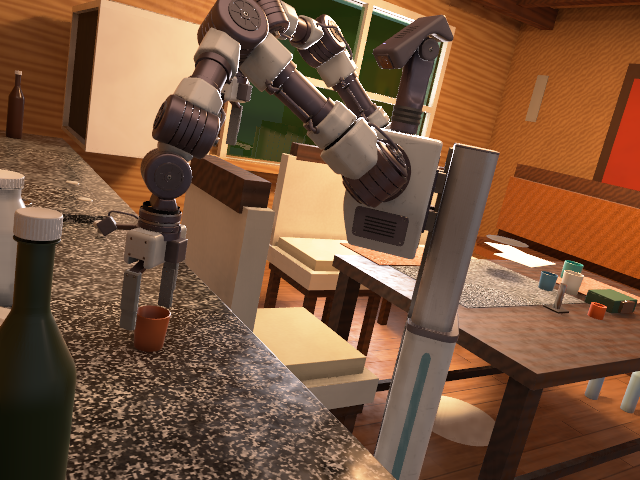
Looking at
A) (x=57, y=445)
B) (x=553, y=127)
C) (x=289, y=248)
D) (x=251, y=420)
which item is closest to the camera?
(x=57, y=445)

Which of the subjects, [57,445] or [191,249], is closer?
[57,445]

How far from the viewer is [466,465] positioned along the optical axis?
7.700 feet

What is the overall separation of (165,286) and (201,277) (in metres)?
0.701

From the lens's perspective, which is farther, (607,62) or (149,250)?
(607,62)

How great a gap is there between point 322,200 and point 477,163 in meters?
2.189

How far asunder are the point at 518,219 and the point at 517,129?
1065 mm

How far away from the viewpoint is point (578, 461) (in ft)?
6.884

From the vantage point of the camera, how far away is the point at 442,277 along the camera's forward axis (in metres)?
1.165

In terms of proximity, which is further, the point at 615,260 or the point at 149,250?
the point at 615,260

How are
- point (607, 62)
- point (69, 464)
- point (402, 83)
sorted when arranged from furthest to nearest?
1. point (607, 62)
2. point (402, 83)
3. point (69, 464)

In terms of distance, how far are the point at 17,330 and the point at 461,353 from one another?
3.444 m

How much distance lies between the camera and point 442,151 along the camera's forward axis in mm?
5320

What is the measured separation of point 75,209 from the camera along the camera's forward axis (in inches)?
60.64

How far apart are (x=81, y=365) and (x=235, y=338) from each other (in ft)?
0.902

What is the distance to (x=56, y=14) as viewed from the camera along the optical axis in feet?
10.885

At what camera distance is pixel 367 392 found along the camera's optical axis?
1801 millimetres

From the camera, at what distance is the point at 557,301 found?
82.01 inches

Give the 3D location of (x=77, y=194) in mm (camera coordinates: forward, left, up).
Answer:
(1717, 759, 142)

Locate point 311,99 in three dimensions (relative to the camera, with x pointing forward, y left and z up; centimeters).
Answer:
(96.4, 1.5, 24.7)

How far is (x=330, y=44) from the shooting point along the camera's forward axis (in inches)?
50.87

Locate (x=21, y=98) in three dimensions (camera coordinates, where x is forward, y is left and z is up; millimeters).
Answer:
(2629, 1431, 678)

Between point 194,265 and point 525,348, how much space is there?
102.8 centimetres
